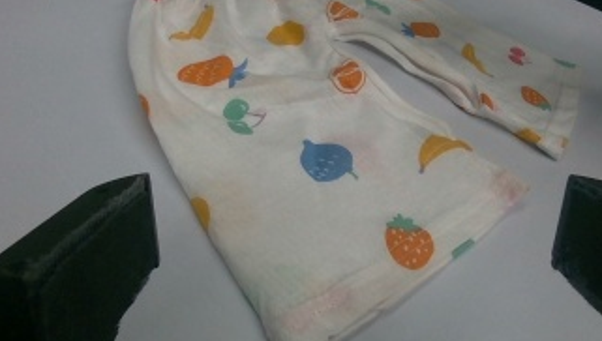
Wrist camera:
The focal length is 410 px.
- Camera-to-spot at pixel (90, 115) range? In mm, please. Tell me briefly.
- 203mm, roughly.
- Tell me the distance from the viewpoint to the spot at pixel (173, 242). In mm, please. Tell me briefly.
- Looks like 163mm.
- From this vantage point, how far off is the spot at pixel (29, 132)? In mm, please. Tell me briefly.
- 189mm, roughly.
